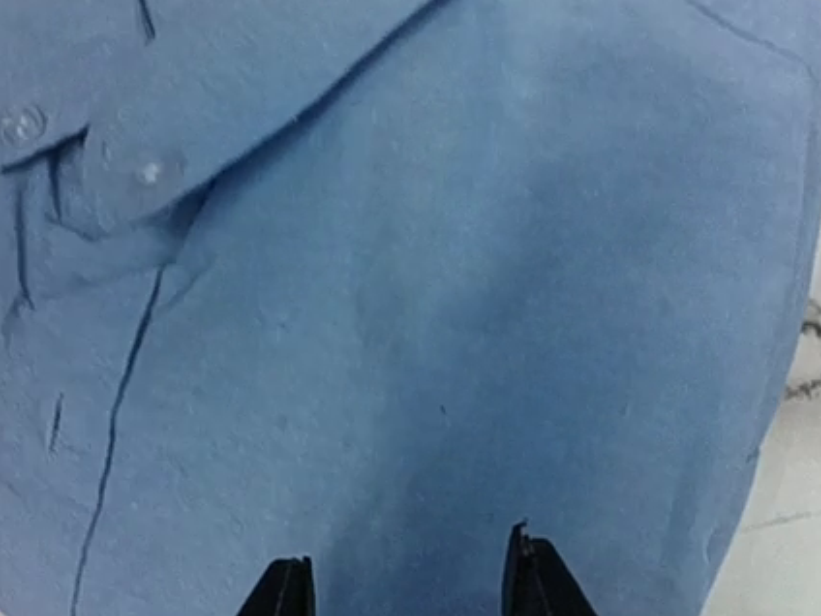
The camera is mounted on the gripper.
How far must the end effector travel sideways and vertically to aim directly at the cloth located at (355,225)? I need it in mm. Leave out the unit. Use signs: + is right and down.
-6, -37
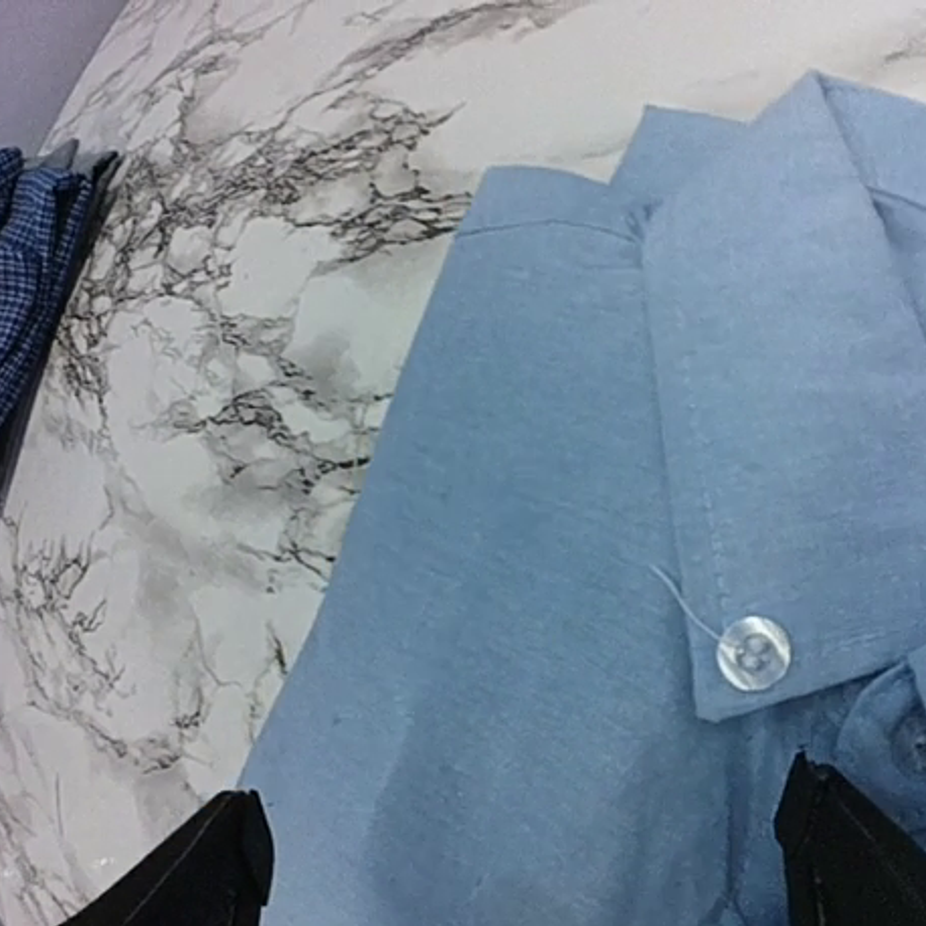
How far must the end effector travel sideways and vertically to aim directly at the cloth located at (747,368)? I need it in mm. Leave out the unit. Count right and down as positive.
39, -56
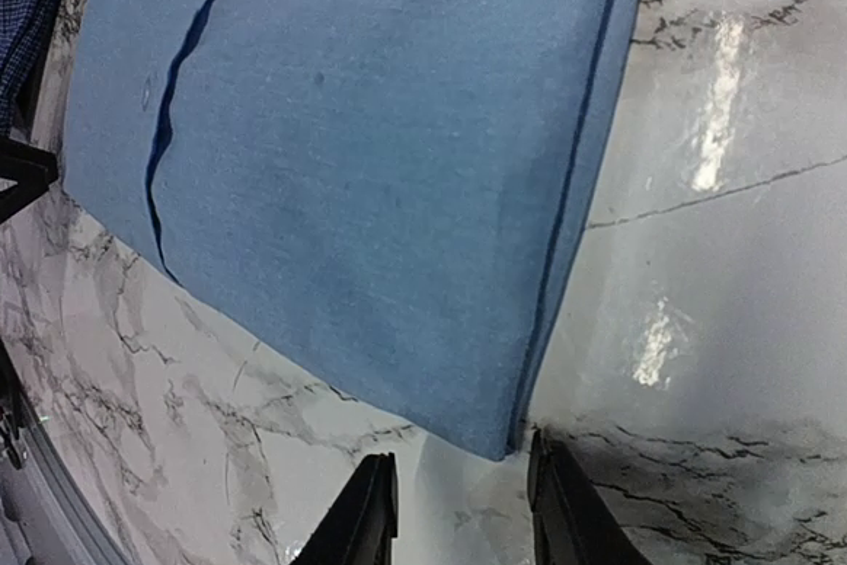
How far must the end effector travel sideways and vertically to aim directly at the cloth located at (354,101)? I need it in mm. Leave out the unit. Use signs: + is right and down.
-24, -63
